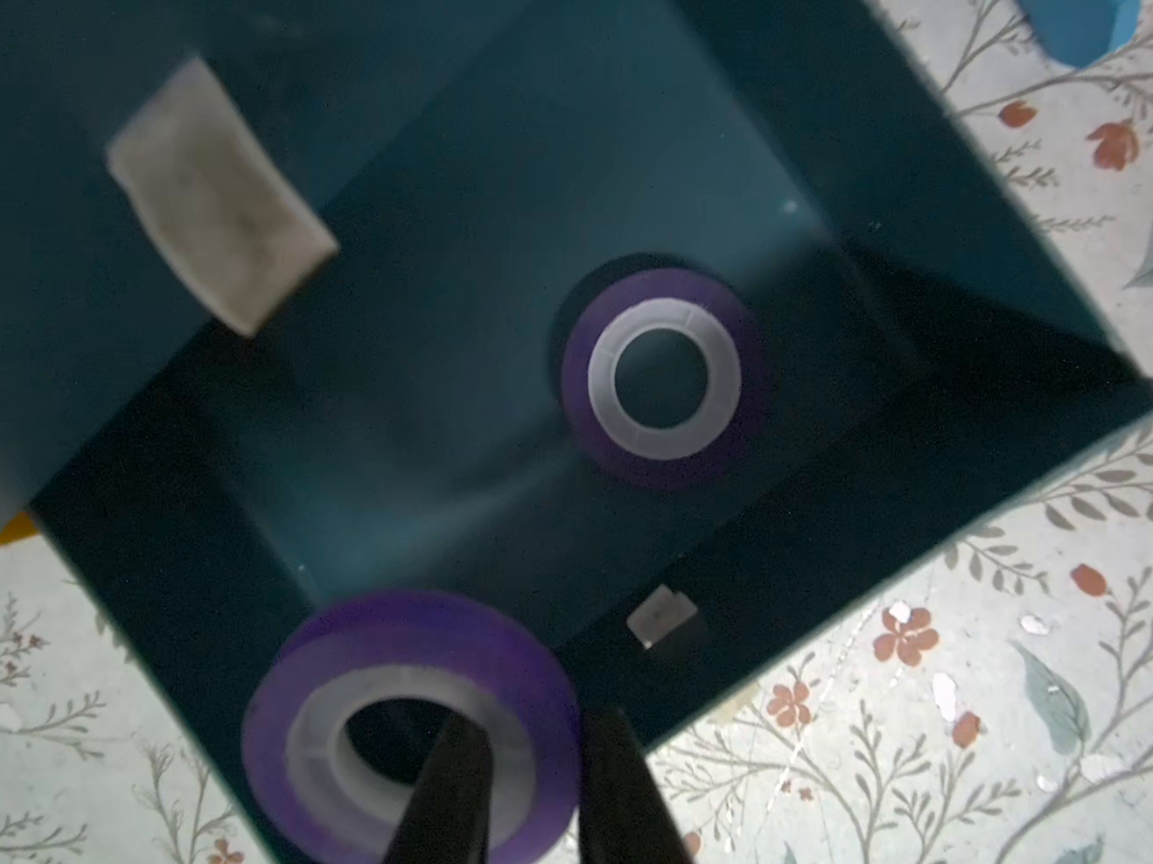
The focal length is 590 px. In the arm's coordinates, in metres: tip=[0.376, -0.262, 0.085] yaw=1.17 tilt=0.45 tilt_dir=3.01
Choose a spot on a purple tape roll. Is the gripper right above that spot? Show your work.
Purple tape roll: pixel (331, 672)
Where the gripper would land: (549, 741)
Gap right in the image ≈ -0.029 m
Gap up in the image ≈ 0.016 m
Image right, in the arm's axes = (cos(yaw), sin(yaw)) = (cos(1.17), sin(1.17)) = (0.390, 0.921)
Image up, in the arm's axes = (-sin(yaw), cos(yaw)) = (-0.921, 0.390)
Move = gap right × image right + gap up × image up = -0.029 × (0.390, 0.921) + 0.016 × (-0.921, 0.390) = (-0.026, -0.020) m
Goal = tip + move = (0.376, -0.262) + (-0.026, -0.020) = (0.350, -0.282) m
Distance to move = √((-0.026)² + (-0.020)²) = 0.033 m
Lined up (within 0.02 m)? 0.033 ≥ 0.02, so no
